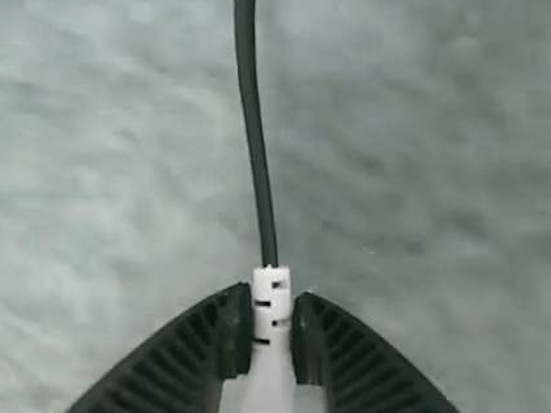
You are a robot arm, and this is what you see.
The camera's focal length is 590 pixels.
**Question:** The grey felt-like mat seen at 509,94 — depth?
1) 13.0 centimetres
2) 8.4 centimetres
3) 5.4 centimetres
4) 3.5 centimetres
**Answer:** 1)

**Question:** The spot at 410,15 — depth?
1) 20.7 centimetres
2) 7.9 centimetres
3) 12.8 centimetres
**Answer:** 3)

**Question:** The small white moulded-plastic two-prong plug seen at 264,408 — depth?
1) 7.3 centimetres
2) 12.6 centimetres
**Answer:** 2)

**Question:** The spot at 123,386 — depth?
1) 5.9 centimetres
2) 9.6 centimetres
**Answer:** 2)

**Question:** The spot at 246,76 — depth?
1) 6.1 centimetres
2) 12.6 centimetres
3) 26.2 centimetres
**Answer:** 2)

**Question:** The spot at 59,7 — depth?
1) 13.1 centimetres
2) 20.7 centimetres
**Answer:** 1)

